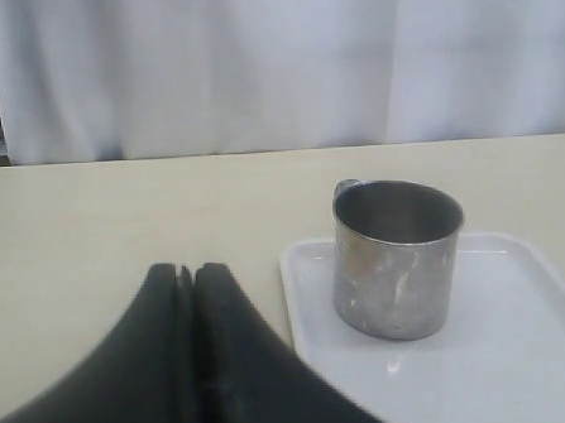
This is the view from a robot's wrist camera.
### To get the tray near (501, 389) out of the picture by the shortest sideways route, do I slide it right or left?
right

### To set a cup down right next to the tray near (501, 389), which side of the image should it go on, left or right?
right

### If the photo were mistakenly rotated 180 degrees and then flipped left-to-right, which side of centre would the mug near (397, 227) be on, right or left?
right

